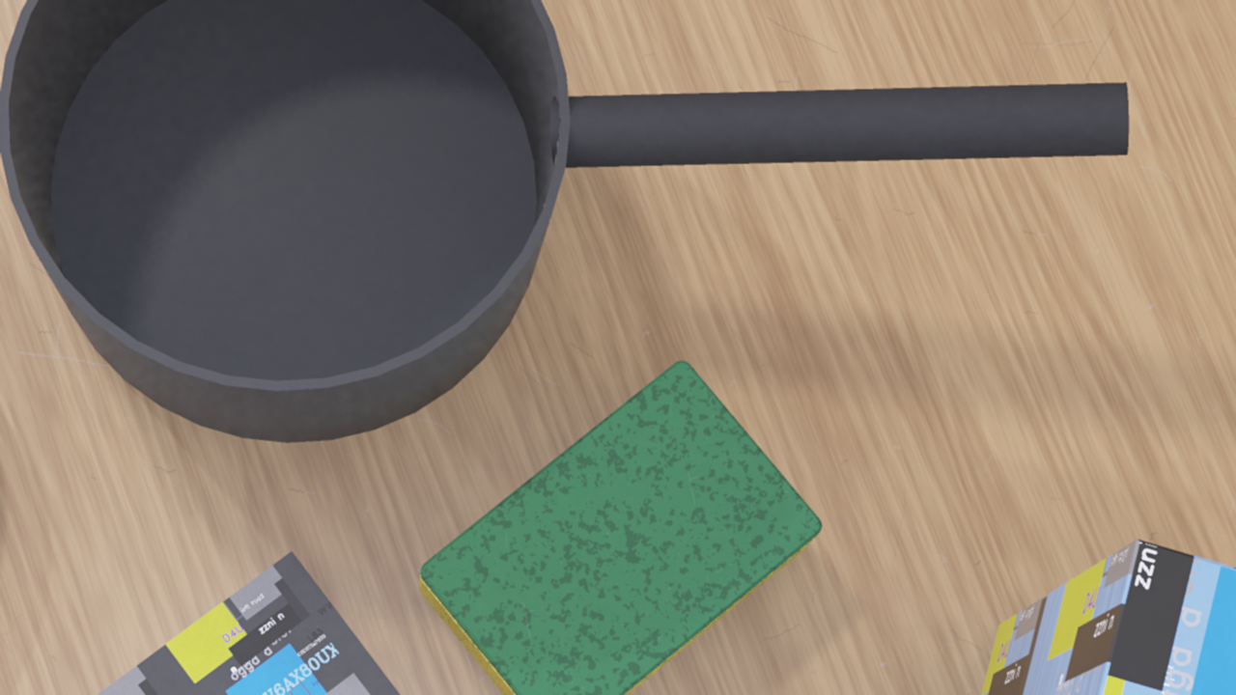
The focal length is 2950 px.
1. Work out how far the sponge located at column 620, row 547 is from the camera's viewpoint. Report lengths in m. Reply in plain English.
Along the camera's viewing axis, the sponge located at column 620, row 547 is 0.919 m out.
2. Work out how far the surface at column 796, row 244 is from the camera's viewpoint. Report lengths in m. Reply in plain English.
Along the camera's viewing axis, the surface at column 796, row 244 is 0.984 m out.
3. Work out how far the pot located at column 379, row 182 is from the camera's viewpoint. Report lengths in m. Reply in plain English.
Along the camera's viewing axis, the pot located at column 379, row 182 is 0.973 m out.
